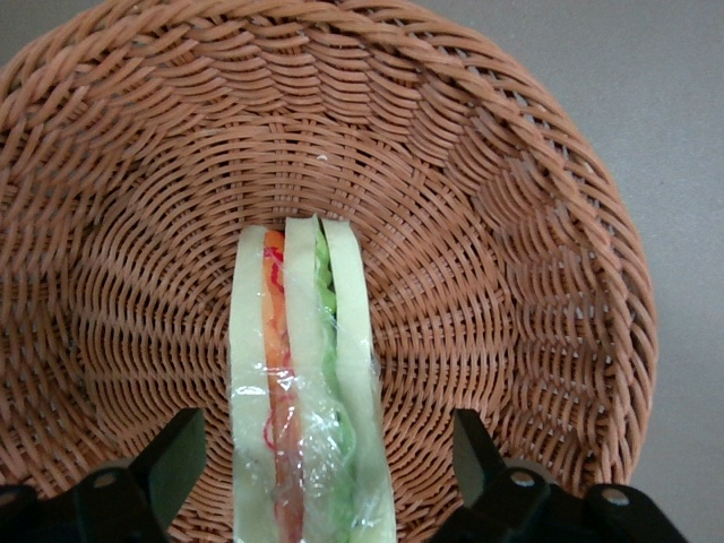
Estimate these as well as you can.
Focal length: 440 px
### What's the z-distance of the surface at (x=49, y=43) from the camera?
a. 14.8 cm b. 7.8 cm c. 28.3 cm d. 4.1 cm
a

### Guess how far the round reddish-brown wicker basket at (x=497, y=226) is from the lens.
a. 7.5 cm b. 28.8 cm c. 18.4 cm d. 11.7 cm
c

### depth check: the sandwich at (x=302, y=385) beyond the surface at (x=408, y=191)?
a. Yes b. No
b

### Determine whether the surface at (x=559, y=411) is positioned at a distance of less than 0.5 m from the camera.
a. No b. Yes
b

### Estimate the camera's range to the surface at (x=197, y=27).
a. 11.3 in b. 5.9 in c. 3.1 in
b

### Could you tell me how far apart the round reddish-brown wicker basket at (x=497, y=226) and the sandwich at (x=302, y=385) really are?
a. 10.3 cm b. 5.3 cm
a

